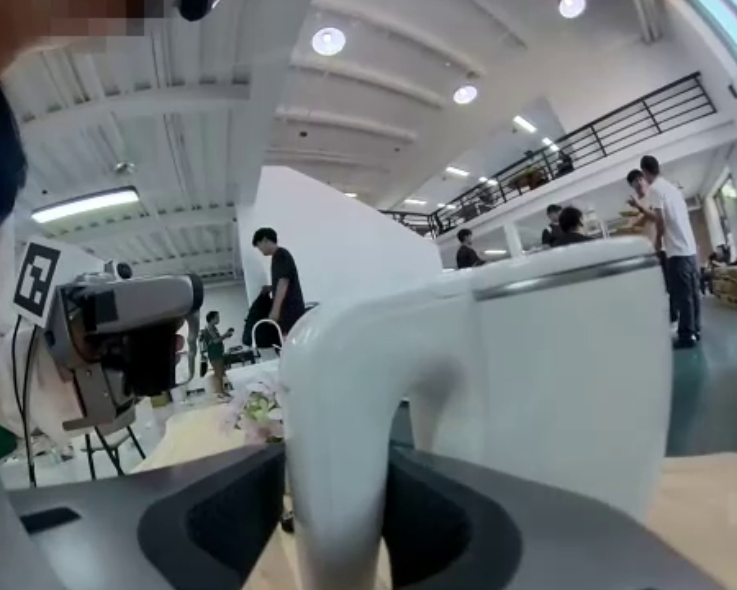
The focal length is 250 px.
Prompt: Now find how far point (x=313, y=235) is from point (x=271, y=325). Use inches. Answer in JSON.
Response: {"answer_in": 88.8}

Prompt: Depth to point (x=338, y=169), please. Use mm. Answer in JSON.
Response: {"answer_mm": 6783}

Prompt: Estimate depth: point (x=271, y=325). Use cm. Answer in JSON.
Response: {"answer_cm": 159.7}

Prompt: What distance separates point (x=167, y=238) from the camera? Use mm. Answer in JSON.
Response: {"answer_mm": 3021}

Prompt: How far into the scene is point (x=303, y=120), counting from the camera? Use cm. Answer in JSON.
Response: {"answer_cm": 483.9}

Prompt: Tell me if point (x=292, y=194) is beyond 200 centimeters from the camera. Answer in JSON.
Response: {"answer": true}

